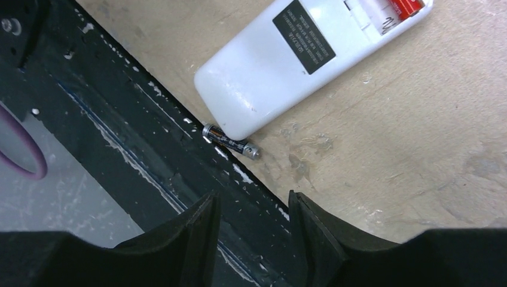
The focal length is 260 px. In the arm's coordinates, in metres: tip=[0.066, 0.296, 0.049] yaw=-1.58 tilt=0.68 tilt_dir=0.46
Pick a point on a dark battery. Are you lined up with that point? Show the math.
Dark battery: pixel (241, 146)
Where the gripper would land if it went straight down: (274, 172)
Offset right in the picture ≈ -0.020 m
Offset up in the picture ≈ 0.020 m
Picture right, in the arm's axes = (cos(yaw), sin(yaw)) = (cos(-1.58), sin(-1.58)) = (-0.009, -1.000)
Picture up, in the arm's axes = (-sin(yaw), cos(yaw)) = (1.000, -0.009)
Move = offset right · picture right + offset up · picture up = -0.020 · (-0.009, -1.000) + 0.020 · (1.000, -0.009) = (0.020, 0.020) m
New position = tip + move = (0.066, 0.296) + (0.020, 0.020) = (0.086, 0.316) m
Length of the move = √(0.020² + 0.020²) = 0.028 m
Lined up (within 0.02 m)? 0.028 ≥ 0.02, so no
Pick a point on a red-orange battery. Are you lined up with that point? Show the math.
Red-orange battery: pixel (405, 11)
Where the gripper would land if it went straight down: (274, 172)
Offset right in the picture ≈ 0.070 m
Offset up in the picture ≈ 0.095 m
Picture right, in the arm's axes = (cos(yaw), sin(yaw)) = (cos(-1.58), sin(-1.58)) = (-0.009, -1.000)
Picture up, in the arm's axes = (-sin(yaw), cos(yaw)) = (1.000, -0.009)
Move = offset right · picture right + offset up · picture up = 0.070 · (-0.009, -1.000) + 0.095 · (1.000, -0.009) = (0.094, -0.071) m
New position = tip + move = (0.066, 0.296) + (0.094, -0.071) = (0.160, 0.225) m
Length of the move = √(0.094² + (-0.071)²) = 0.118 m
Lined up (within 0.02 m)? 0.118 ≥ 0.02, so no
